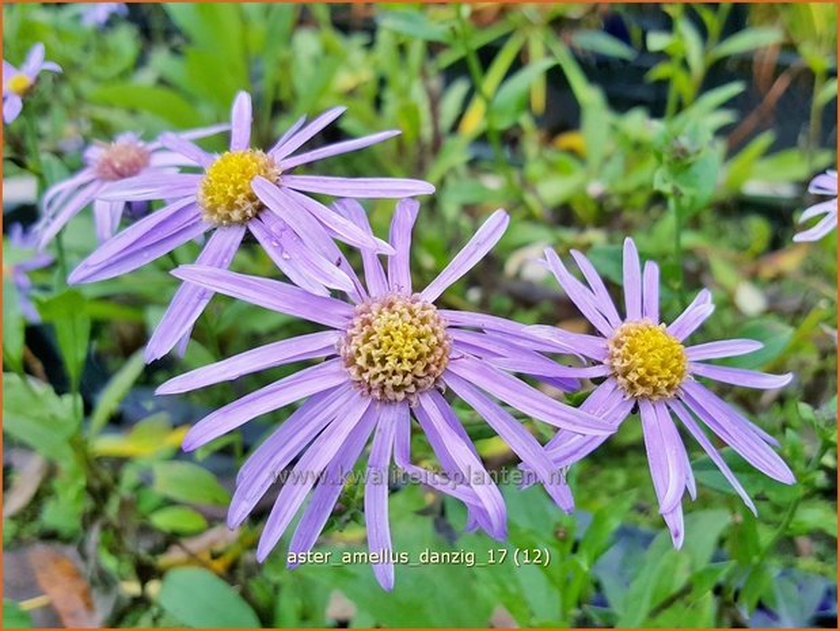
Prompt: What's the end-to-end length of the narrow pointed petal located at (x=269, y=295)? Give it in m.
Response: 0.019 meters

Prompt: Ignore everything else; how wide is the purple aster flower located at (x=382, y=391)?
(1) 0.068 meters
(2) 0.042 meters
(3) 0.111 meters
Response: 2

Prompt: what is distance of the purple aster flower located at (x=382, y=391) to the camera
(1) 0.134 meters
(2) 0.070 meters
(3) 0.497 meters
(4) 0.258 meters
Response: 1

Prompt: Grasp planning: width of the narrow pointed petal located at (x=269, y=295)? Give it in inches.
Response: 0.1 inches

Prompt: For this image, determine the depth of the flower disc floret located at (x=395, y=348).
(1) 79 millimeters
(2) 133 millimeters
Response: 2

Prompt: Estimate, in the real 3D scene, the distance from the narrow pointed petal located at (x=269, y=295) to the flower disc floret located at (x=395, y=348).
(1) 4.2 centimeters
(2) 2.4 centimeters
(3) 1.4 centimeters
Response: 3

